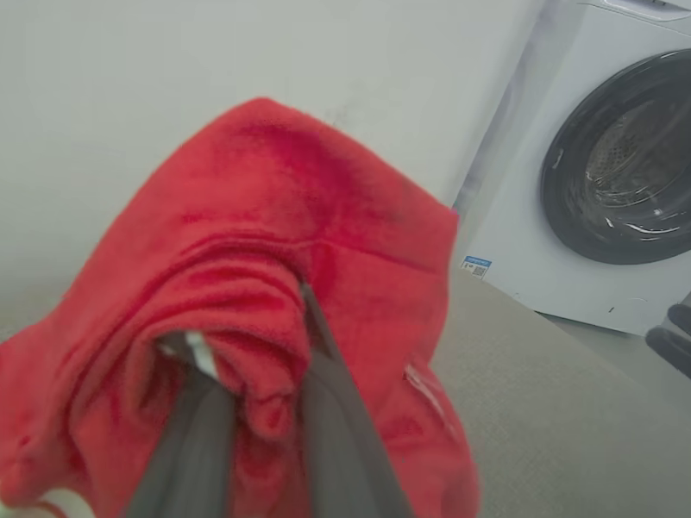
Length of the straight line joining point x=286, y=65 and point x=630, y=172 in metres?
0.864m
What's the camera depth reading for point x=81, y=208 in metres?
0.492m
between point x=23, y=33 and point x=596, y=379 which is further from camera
point x=596, y=379
